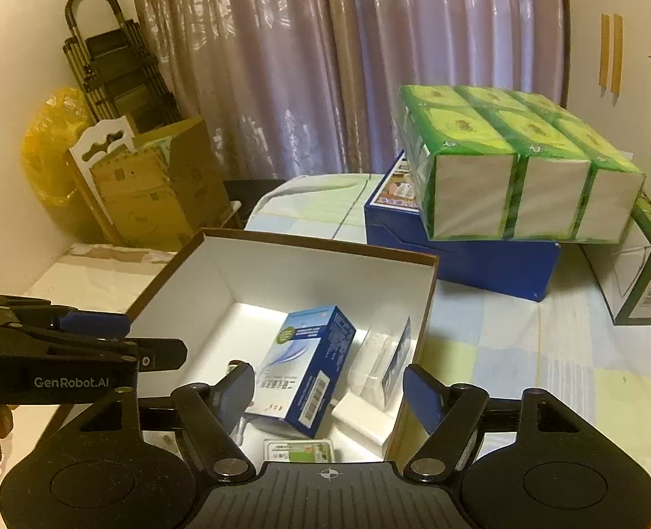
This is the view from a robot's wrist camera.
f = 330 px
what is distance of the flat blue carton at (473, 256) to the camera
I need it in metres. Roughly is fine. Around 0.35 metres.
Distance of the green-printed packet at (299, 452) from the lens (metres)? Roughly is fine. The depth is 0.23 metres.
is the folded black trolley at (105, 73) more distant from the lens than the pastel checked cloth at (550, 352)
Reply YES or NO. YES.
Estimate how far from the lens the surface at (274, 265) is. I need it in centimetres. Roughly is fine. 34 centimetres, roughly.
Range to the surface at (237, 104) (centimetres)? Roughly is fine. Its depth is about 145 centimetres.
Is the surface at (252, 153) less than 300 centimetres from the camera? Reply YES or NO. YES.
